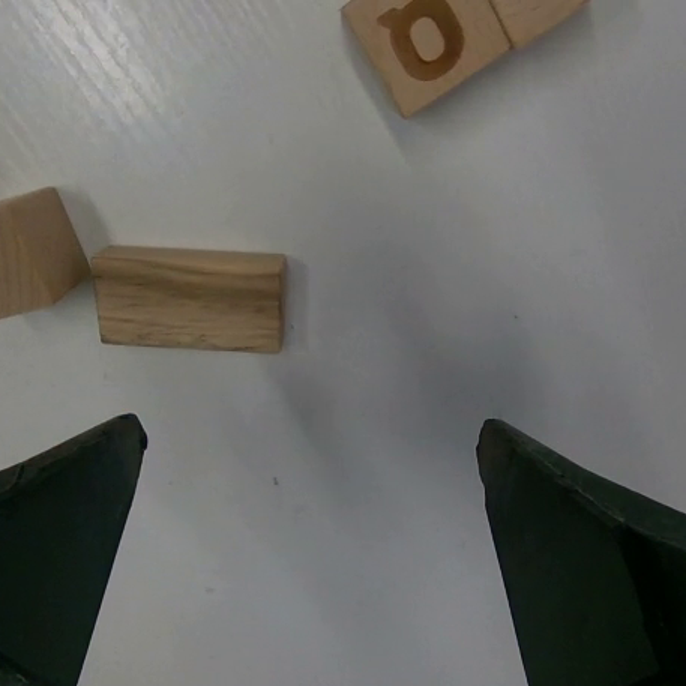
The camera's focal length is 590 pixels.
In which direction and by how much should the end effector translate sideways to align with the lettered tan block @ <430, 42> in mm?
29 to the right

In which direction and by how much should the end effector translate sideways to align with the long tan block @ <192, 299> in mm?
38 to the left

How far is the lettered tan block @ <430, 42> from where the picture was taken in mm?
139

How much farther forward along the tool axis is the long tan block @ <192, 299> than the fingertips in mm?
51

